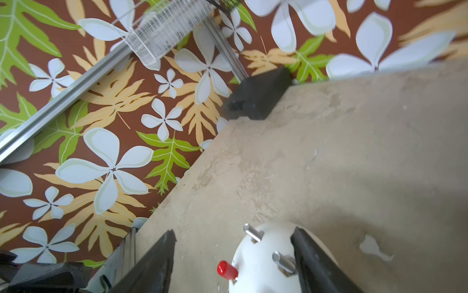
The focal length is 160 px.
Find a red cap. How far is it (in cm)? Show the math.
Pixel: (228, 272)
Opposite edges: (218, 265), (236, 277)
Span in pixels = sqrt((236 - 218)^2 + (277 - 265)^2) = 22 px
Actual span ≈ 2.1 cm
Depth = focal length * actual span / span in pixels = 160 * 2.1 / 22 = 15.3 cm
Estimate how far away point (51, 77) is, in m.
0.449
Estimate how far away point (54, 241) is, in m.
0.508
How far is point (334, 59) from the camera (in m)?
0.442
